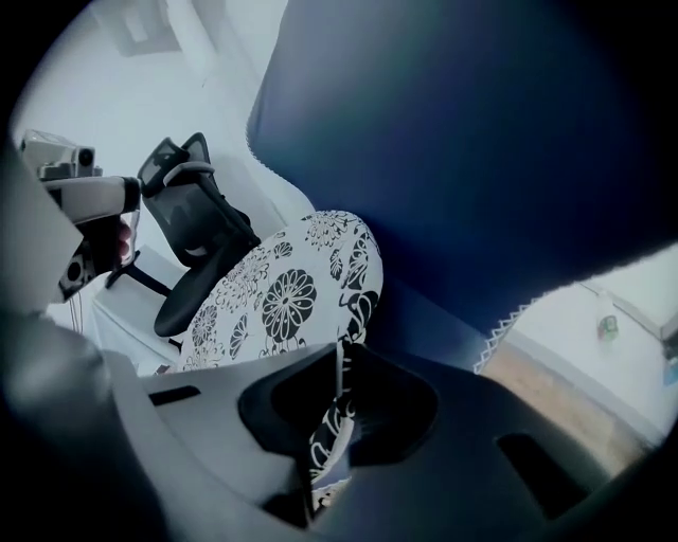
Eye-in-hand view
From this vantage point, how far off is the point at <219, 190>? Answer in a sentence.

The point at <219, 190> sits about 56.0 centimeters away.

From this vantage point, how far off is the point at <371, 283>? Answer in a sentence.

The point at <371, 283> sits about 12.6 centimeters away.

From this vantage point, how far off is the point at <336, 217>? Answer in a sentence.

The point at <336, 217> sits about 18.5 centimeters away.

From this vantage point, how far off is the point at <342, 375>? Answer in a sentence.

The point at <342, 375> sits about 9.4 centimeters away.

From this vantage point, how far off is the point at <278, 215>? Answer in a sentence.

The point at <278, 215> sits about 68.9 centimeters away.

